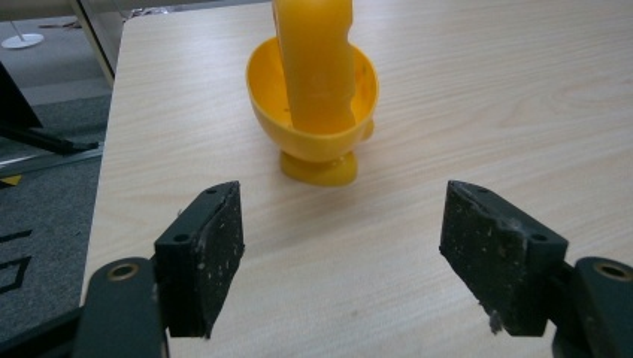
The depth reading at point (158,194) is 7.8 in.
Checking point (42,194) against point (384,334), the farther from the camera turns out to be point (42,194).
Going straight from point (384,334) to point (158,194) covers 5.9 in.
